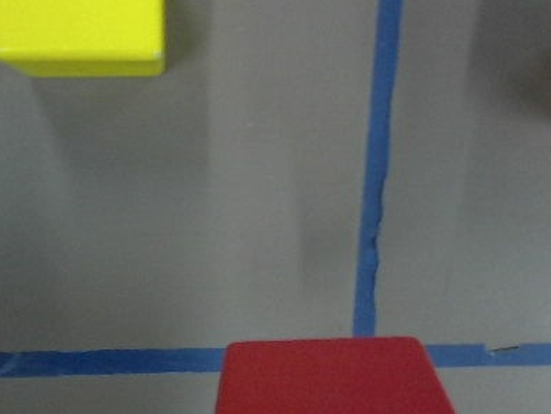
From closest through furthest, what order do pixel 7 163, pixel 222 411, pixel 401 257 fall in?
pixel 222 411, pixel 7 163, pixel 401 257

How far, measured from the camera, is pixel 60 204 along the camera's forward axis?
22.8 cm

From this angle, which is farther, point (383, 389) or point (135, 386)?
point (135, 386)

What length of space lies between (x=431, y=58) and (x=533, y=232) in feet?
0.259

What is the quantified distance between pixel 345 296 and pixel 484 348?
2.42 inches

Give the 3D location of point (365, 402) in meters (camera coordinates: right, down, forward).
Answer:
(0.018, 0.040, 0.131)

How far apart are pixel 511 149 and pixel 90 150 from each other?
6.15 inches

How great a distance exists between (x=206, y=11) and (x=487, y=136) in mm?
114

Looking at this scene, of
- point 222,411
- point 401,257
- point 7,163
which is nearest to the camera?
point 222,411

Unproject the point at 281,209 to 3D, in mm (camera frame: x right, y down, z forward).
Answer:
(2, 1, 239)

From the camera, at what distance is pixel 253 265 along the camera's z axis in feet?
0.787

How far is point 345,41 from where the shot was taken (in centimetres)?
23.7

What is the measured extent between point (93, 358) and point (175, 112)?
94 mm

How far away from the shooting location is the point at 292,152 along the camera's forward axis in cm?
23.8

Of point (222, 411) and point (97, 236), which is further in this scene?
point (97, 236)

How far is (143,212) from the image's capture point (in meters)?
0.233

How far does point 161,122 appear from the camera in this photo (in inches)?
9.07

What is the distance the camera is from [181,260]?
23.6 centimetres

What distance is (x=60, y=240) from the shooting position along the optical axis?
0.753ft

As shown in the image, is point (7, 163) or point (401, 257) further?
point (401, 257)

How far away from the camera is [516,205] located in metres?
0.252

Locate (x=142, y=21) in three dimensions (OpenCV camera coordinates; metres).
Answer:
(-0.038, -0.053, 0.189)

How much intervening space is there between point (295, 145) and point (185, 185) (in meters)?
0.042
